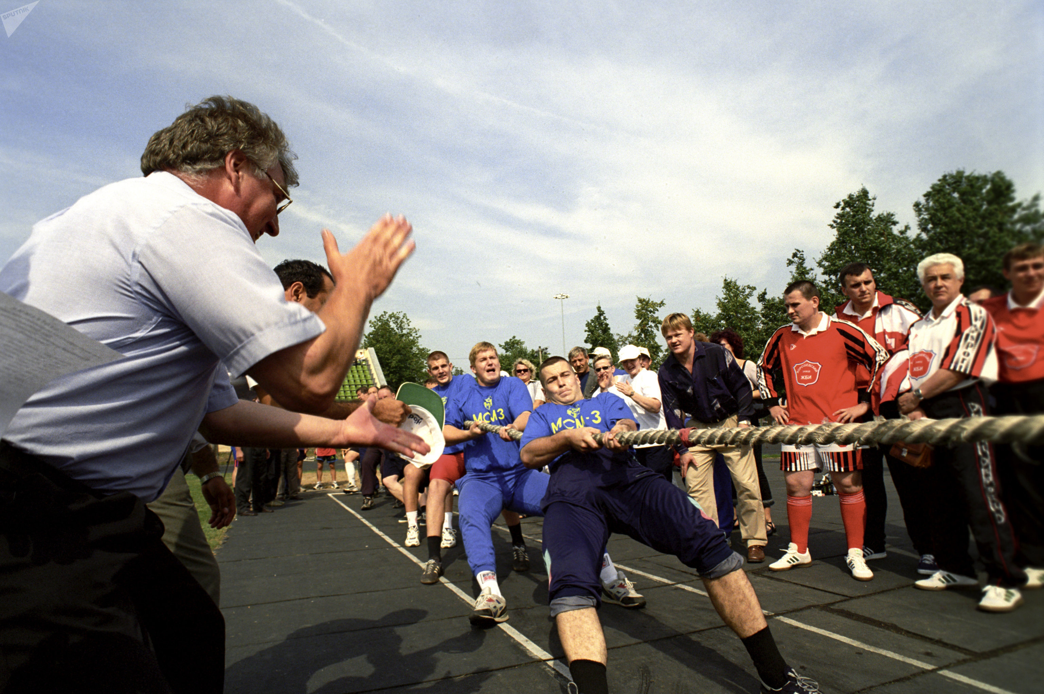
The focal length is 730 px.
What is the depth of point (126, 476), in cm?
435.6
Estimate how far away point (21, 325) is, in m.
3.664
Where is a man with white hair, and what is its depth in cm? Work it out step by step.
Location: (959, 466)
Edges: (937, 256), (985, 609)
Size in the image = √((985 - 937)² + (609 - 256)²) = 356 px
Physical size ≈ 165.2 cm
Depth = focal length × physical size / size in the image = 730 × 165.2 / 356 = 338.8 cm
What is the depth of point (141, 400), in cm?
431.6
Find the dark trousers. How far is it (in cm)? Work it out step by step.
Location: (969, 498)
Edges: (952, 391), (992, 583)
Size in the image = √((992 - 952)² + (583 - 391)²) = 196 px
Physical size ≈ 91.0 cm
Depth = focal length × physical size / size in the image = 730 × 91.0 / 196 = 338.9 cm
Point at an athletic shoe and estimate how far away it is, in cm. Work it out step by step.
Location: (945, 581)
Edges: (914, 582), (977, 580)
Size in the image = √((977 - 914)² + (582 - 580)²) = 63 px
Physical size ≈ 32.2 cm
Depth = focal length × physical size / size in the image = 730 × 32.2 / 63 = 373.1 cm
